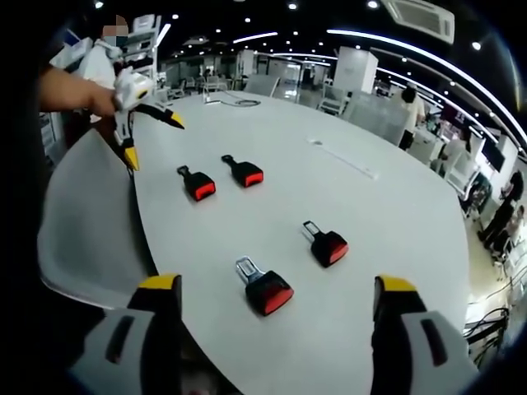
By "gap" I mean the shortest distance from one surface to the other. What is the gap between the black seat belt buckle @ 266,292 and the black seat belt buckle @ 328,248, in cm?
about 6.8 centimeters
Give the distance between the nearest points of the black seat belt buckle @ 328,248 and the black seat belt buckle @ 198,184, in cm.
about 18.4 centimeters
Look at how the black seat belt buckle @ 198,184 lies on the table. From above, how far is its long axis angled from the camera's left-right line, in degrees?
about 43 deg
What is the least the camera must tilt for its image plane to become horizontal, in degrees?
about 49 deg
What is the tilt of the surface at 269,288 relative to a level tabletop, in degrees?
about 3 deg
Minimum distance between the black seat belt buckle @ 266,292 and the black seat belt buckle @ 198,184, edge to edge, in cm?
about 14.7 centimeters
